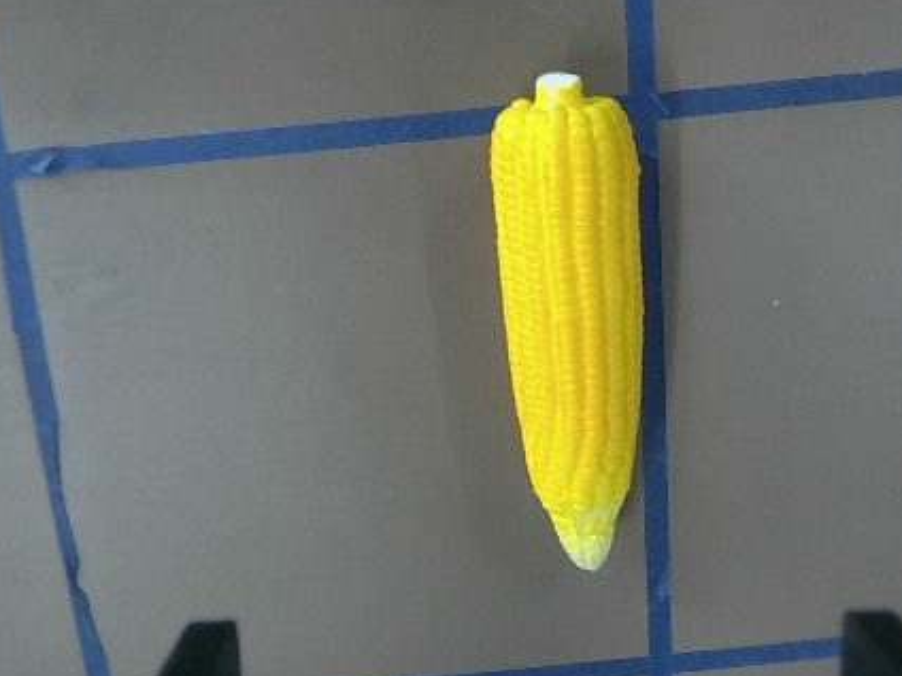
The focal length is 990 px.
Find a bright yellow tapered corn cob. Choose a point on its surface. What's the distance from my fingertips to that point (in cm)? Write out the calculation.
Where the fingertips would meet: pixel (535, 639), depth ≈ 16.0 cm
Bright yellow tapered corn cob: pixel (564, 151), depth ≈ 31.6 cm
Ahead = object depth - fingertip depth = 31.6 - 16.0 = 15.6 cm
Right of the fingertips ≈ 2.1 cm
Down from the fingertips ≈ -10.0 cm
Distance = sqrt(ahead^2 + right^2 + down^2) = sqrt(15.6^2 + 2.1^2 + (-10.0)^2) = 18.6 cm
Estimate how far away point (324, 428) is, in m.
0.39
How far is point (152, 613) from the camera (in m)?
0.41
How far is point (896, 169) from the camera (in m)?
0.37
